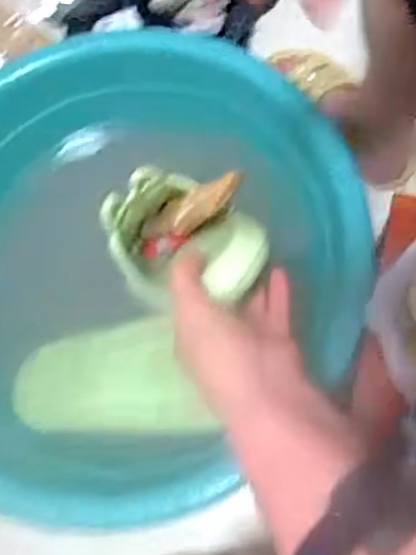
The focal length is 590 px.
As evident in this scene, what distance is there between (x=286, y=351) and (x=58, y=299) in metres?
0.54

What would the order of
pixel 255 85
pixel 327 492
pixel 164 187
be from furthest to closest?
pixel 255 85 > pixel 164 187 > pixel 327 492

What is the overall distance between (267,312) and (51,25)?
57.4 cm

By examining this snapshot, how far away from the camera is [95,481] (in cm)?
54.7

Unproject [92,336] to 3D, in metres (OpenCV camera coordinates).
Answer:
(-0.106, 0.052, 0.587)

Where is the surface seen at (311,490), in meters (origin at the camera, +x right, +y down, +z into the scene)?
(0.048, 0.096, 0.278)

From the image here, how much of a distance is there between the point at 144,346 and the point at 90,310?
0.950 feet

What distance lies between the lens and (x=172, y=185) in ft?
1.62

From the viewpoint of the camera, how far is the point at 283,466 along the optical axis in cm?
29.0

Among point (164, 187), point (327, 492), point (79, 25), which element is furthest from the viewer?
point (79, 25)

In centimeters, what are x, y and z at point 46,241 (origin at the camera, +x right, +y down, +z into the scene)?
(-21.1, -5.3, 81.7)

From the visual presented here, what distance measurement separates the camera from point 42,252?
82.0cm

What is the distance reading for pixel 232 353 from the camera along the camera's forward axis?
0.35 metres

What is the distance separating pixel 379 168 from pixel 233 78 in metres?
0.21

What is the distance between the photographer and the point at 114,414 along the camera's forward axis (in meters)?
0.58

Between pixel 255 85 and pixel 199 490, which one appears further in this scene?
pixel 255 85

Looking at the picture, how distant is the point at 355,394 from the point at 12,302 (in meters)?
0.50

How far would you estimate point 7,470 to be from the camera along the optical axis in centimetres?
55.1

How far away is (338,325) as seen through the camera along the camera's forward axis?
0.58 meters

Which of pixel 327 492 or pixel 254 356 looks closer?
pixel 327 492

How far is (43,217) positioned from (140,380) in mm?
325

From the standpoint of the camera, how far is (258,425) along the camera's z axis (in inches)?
12.02

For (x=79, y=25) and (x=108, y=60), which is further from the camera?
(x=79, y=25)
